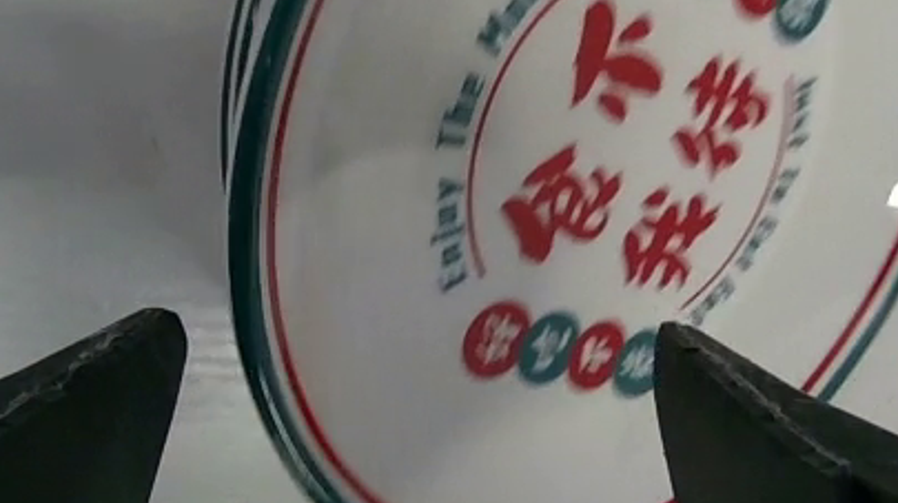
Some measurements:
### Is the plate at 621,47 still farther away than 0.032 metres along the line the tool tip is pointing? Return a boolean.
True

### How should I move, left or right, to get my gripper in line with the plate at 621,47?
Right.

